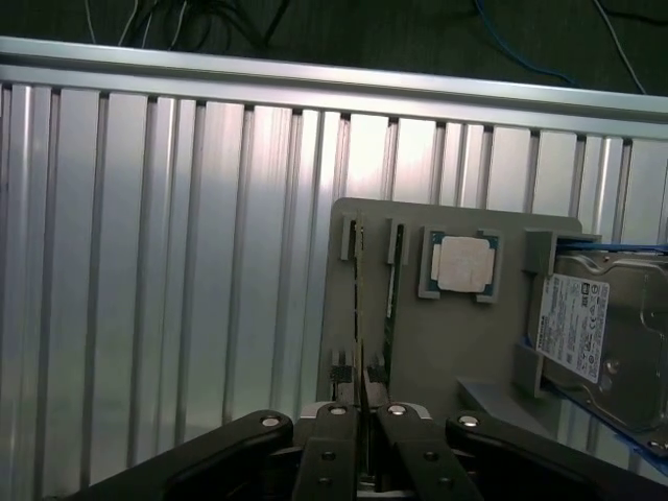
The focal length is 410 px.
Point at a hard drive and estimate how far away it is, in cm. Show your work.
Position in the image: (596, 333)
Edges: (598, 252), (598, 415)
Apparent span = 415 - 252 = 163 px
Physical span ≈ 10.0 cm
Distance from the camera = focal length · physical span / apparent span = 410 · 10.0 / 163 = 25.2 cm
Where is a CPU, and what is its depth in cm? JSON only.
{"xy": [463, 263], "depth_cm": 32.2}
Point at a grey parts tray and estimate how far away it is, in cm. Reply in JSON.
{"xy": [438, 355], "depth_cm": 33.8}
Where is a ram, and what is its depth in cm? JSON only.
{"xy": [389, 314], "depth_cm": 32.4}
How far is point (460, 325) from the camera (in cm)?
33.7
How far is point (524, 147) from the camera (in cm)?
34.1
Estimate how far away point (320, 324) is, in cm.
34.4
